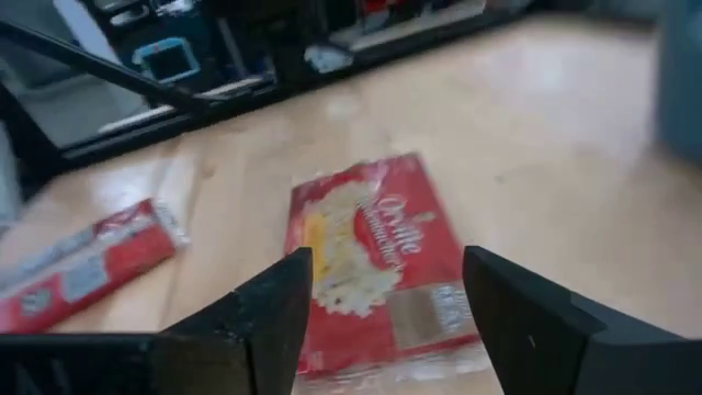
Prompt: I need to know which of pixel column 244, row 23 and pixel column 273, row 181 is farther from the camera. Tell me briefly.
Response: Pixel column 244, row 23 is farther.

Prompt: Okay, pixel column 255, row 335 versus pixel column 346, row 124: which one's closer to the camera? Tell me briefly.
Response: It's pixel column 255, row 335.

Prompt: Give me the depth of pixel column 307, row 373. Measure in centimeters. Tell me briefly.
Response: Its depth is about 15.5 cm.

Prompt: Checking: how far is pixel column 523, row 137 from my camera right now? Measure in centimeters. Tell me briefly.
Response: It's roughly 28.2 cm from the lens.

